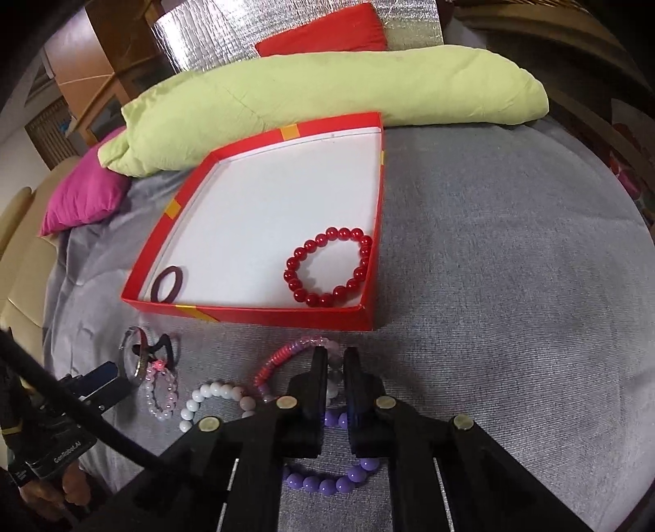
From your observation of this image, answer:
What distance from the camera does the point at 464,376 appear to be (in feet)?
0.391

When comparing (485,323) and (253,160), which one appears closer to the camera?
(485,323)

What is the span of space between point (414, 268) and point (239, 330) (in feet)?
0.430

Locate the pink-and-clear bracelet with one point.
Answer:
(287, 355)

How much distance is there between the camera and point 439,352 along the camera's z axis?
0.131m

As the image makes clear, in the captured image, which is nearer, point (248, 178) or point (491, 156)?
point (491, 156)

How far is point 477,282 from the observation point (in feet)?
0.482

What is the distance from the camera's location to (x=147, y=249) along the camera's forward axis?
0.797ft

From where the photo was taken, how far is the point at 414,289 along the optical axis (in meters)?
0.156

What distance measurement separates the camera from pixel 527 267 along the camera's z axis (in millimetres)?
140

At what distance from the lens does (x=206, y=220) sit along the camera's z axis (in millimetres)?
261

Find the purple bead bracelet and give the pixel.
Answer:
[328,485]

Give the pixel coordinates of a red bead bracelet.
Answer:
[330,268]

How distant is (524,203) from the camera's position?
168 millimetres

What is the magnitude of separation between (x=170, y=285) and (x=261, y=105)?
261mm

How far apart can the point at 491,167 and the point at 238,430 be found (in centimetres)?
29.2

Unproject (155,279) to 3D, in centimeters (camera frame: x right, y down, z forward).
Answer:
(-19.5, -1.0, 22.9)

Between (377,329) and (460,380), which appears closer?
(460,380)

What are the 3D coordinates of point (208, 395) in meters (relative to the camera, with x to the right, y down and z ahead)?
(-0.084, 0.073, 0.145)

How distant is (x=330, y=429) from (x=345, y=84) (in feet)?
1.131
